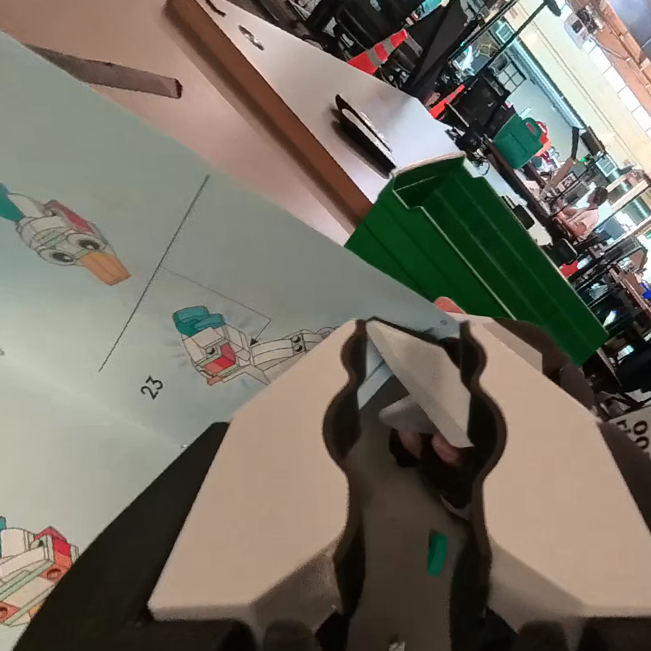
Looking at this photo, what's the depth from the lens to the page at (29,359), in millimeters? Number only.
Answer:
207
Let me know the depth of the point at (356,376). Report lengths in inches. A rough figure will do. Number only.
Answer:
5
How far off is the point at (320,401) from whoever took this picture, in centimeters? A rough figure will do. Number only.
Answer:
10
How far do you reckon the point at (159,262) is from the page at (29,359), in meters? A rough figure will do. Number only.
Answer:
0.08
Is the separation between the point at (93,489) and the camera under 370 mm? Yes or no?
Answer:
Yes.
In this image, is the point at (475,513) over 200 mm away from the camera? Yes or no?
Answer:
No.
